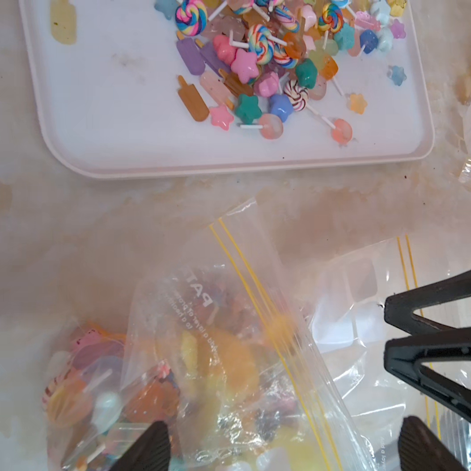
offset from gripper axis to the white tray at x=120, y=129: left 12.3 centimetres / up 7.0 centimetres
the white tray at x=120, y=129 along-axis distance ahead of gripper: 18.9 centimetres
